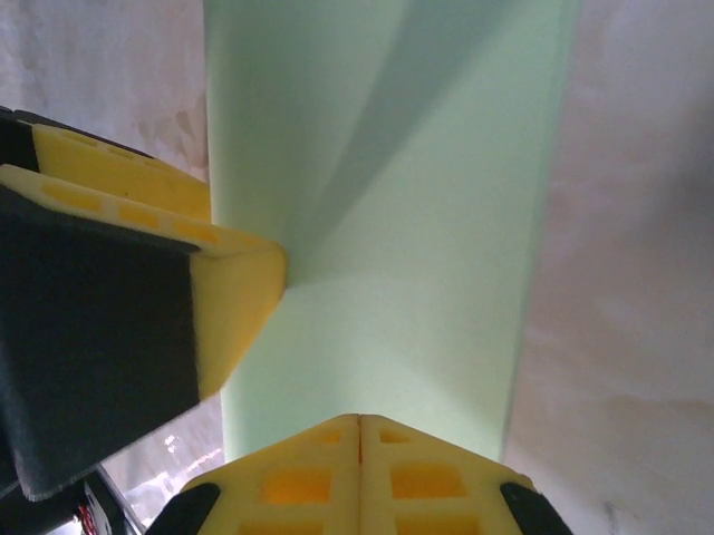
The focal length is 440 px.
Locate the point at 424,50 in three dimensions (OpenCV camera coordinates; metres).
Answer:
(0.014, -0.046, 0.090)

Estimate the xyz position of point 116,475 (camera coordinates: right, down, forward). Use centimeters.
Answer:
(-18.6, 15.7, 33.6)

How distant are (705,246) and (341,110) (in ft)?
0.257

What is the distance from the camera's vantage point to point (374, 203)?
10.7cm

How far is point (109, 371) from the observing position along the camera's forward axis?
8.1 centimetres

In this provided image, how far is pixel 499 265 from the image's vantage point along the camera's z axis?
88mm

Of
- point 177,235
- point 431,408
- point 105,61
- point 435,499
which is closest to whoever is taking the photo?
point 435,499

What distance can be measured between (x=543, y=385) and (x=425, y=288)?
0.032 m

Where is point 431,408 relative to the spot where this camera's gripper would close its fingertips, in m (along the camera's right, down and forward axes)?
(0.018, -0.002, 0.015)

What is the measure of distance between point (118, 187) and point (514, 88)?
0.114 m

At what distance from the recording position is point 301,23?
11.1cm

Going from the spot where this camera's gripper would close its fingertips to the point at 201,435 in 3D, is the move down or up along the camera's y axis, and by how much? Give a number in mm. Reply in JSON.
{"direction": "down", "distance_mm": 43}

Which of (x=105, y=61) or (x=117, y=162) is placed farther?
(x=105, y=61)

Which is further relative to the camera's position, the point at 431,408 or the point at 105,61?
the point at 105,61

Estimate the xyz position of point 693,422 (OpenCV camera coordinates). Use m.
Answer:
(0.055, 0.025, 0.071)

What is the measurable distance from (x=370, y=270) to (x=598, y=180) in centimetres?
5.6

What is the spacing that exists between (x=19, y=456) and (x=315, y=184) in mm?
85

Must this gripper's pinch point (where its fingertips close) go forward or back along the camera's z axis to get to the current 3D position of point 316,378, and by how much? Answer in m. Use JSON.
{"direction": "forward", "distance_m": 0.034}

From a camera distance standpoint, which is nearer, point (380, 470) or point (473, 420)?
point (380, 470)

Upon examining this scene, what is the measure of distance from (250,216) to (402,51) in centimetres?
6.5

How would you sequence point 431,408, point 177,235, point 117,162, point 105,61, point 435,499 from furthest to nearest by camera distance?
point 105,61, point 117,162, point 431,408, point 177,235, point 435,499

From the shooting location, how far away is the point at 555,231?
0.261ft

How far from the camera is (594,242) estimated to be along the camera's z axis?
7.5 cm

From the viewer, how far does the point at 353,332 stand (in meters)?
0.120

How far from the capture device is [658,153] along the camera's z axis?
67 millimetres

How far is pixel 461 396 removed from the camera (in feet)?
0.332

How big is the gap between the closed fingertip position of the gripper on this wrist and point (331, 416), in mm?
37
